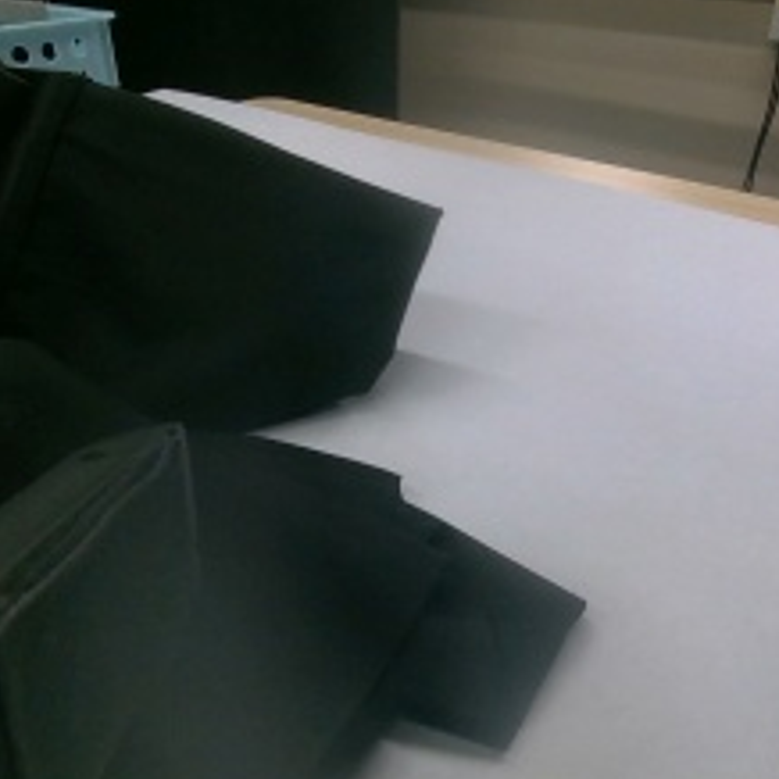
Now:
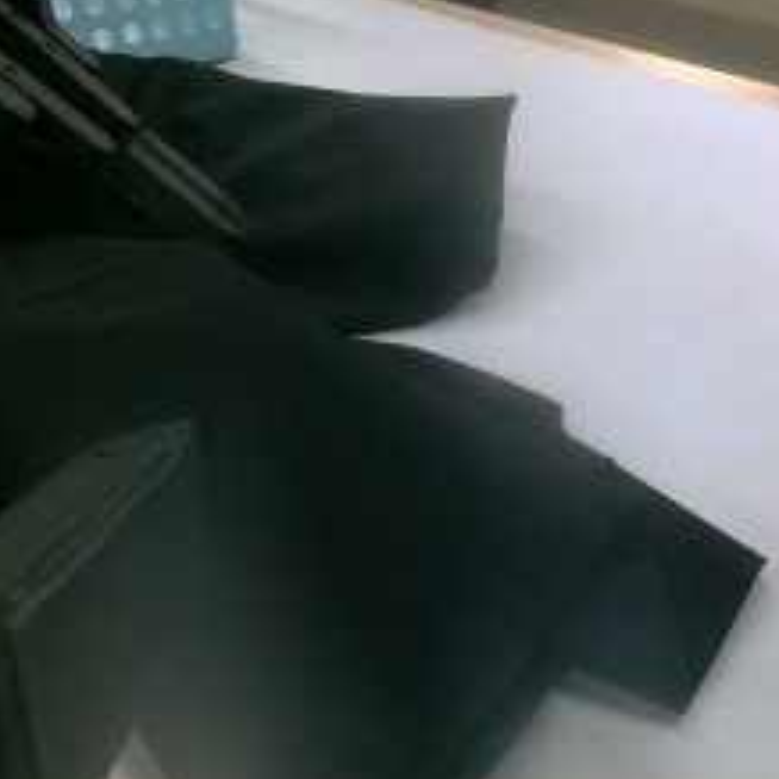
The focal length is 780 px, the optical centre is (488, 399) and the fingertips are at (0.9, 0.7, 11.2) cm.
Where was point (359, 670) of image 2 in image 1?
[195, 736]
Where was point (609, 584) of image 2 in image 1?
[438, 636]
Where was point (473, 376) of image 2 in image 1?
[310, 458]
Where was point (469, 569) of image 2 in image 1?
[303, 634]
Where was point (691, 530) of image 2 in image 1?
[515, 581]
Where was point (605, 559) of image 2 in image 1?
[435, 613]
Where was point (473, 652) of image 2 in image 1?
[303, 709]
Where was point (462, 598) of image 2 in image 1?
[295, 660]
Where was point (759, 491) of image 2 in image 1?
[588, 540]
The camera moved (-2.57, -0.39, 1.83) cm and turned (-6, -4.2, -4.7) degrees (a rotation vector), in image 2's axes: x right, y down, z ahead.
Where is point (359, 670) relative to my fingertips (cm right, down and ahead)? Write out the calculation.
Same point in image 1: (195, 736)
Lens distortion: small
With the camera's turn undone = (195, 736) rotated by (6, 4.2, 4.7) degrees = (246, 615)
Shift in x = 246 - 359 = -113 px
Pixels from centre = 246 - 488 = -242 px
Depth = (focal length * move right - pixels from centre * move ahead) / shift = (780 * (-2.57) - (-242) * 1.83) / (-113) = (-2004.6 - (-442.86)) / (-113) = -1561.74 / (-113) = 13.8 cm
Right of the camera = (x - centre x) * depth / focal length = (359 - 488) * 13.8 / 780 = -2.3 cm
Down from the camera = (y - centre y) * depth / focal length = (670 - 399) * 13.8 / 780 = 4.8 cm
Offset = (right, down, depth) - fingertips = (-2.3, 4.8, 13.8) - (0.9, 0.7, 11.2) = (-3.2, 4.1, 2.6) cm
If I closed now, would that point be between the fingertips? no
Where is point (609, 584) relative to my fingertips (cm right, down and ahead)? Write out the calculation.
Same point in image 1: (438, 636)
Lens distortion: small
With the camera's turn undone = (438, 636) rotated by (6, 4.2, 4.7) degrees = (480, 546)
Shift in x = 480 - 609 = -129 px
Pixels from centre = 480 - 488 = -8 px
Depth = (focal length * move right - pixels from centre * move ahead) / shift = (780 * (-2.57) - (-8) * 1.83) / (-129) = (-2004.6 - (-14.64)) / (-129) = -1989.96 / (-129) = 15.4 cm
Right of the camera = (x - centre x) * depth / focal length = (609 - 488) * 15.4 / 780 = 2.4 cm
Down from the camera = (y - centre y) * depth / focal length = (584 - 399) * 15.4 / 780 = 3.7 cm
Offset = (right, down, depth) - fingertips = (2.4, 3.7, 15.4) - (0.9, 0.7, 11.2) = (1.5, 3.0, 4.2) cm
If I closed now, would that point be between the fingertips? no
